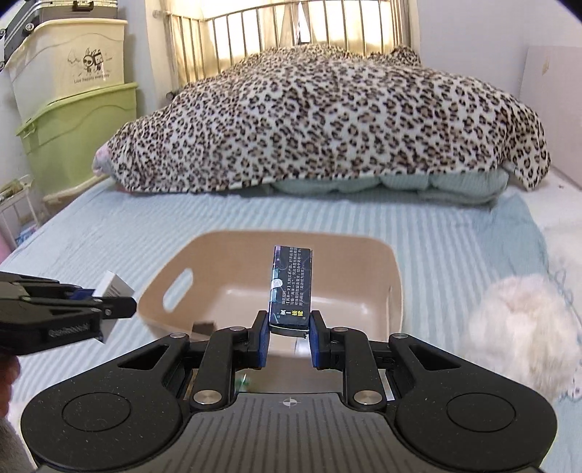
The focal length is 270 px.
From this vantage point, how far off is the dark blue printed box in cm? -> Estimated at 13.5 centimetres.
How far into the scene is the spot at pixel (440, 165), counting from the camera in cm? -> Close to 57.1 centimetres.
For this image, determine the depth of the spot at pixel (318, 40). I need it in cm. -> The depth is 145.6 centimetres.
